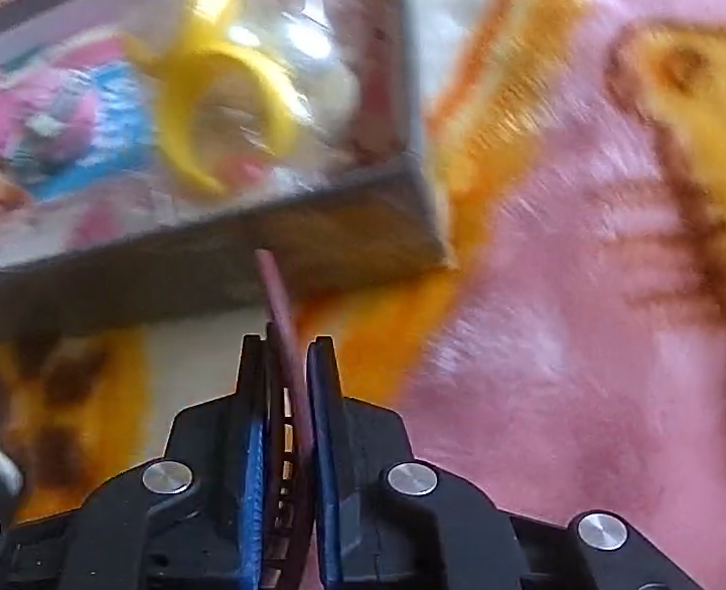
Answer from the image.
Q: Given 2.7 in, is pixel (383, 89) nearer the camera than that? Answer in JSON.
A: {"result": false}
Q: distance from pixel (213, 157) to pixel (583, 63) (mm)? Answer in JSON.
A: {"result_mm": 117}
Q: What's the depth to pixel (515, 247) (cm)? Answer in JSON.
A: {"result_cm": 15.3}
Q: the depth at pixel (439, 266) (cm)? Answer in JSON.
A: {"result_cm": 15.8}
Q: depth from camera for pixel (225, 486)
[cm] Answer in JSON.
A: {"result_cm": 7.7}
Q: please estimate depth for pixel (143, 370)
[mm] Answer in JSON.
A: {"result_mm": 171}
